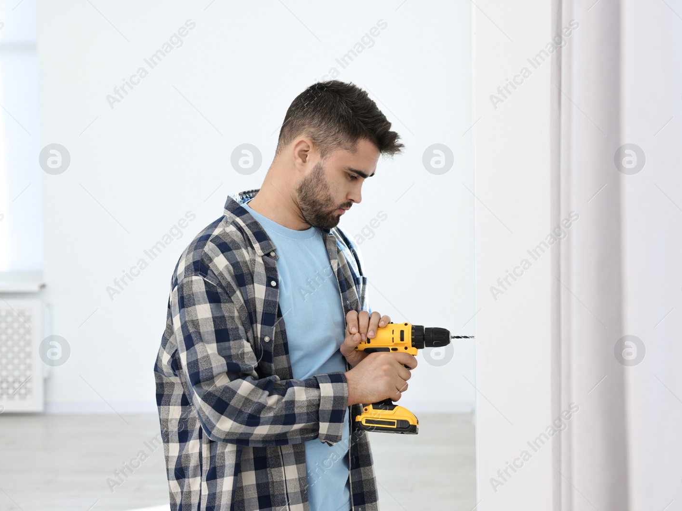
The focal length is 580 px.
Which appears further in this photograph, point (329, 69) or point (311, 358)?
point (329, 69)

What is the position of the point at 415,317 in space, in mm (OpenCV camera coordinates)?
(480, 402, 3727)

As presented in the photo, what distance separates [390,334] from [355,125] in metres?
0.40

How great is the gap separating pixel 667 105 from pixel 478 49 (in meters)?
0.36

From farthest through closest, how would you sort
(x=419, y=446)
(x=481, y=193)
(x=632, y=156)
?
(x=419, y=446)
(x=481, y=193)
(x=632, y=156)

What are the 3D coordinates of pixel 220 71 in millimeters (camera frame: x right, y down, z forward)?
(-782, -1200, 3760)

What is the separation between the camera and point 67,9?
3765mm

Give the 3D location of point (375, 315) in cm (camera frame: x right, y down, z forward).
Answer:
(7, 12, 110)

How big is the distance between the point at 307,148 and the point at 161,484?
7.55 feet

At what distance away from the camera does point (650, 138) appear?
2.65 ft

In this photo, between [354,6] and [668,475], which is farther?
[354,6]

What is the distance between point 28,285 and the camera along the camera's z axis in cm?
380

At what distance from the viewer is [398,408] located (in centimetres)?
110

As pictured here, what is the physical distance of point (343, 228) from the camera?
374cm

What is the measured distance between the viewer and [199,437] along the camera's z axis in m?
1.00

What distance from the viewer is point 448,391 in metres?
3.74

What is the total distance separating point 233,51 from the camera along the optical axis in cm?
375

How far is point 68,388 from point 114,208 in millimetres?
1240

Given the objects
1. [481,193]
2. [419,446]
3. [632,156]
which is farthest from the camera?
[419,446]

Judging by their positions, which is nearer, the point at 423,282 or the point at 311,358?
the point at 311,358

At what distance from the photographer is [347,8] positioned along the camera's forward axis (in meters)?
3.69

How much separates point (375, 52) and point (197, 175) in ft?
4.59

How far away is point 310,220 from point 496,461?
561mm
